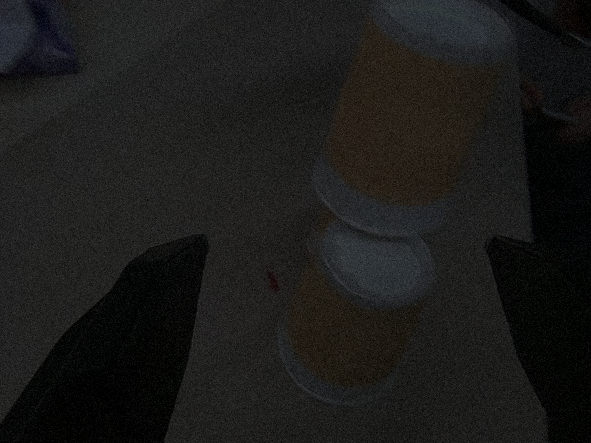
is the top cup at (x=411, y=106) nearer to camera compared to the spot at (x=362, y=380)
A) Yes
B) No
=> A
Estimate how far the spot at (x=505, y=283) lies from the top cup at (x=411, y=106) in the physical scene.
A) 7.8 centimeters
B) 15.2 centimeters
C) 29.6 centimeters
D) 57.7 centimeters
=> A
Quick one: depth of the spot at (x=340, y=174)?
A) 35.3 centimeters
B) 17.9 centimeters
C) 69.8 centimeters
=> B
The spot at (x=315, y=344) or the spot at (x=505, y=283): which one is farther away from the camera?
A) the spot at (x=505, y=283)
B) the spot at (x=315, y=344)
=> B
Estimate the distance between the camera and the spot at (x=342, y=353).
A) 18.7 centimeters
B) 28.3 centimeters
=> A
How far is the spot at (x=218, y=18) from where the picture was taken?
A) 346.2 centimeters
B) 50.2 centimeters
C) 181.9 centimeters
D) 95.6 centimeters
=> B
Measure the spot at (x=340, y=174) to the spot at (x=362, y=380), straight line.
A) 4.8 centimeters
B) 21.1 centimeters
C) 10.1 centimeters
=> C
